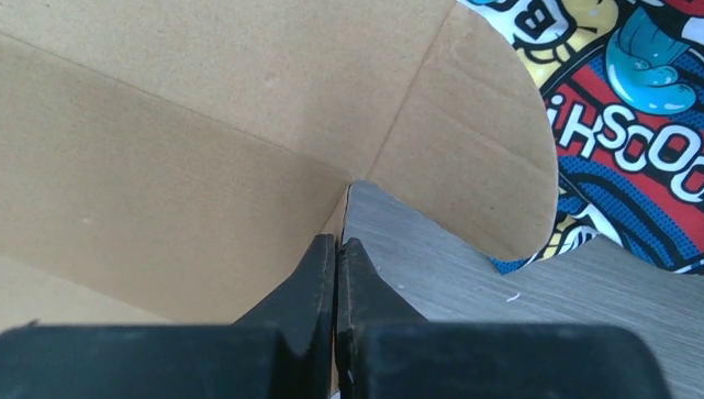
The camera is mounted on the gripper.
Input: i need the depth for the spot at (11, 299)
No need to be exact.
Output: 30 centimeters
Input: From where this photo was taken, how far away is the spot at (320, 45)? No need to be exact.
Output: 13 centimeters
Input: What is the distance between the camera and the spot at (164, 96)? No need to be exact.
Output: 15 centimeters
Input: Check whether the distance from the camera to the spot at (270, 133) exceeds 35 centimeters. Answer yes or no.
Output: no
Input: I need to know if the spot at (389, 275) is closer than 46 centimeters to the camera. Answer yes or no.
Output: yes
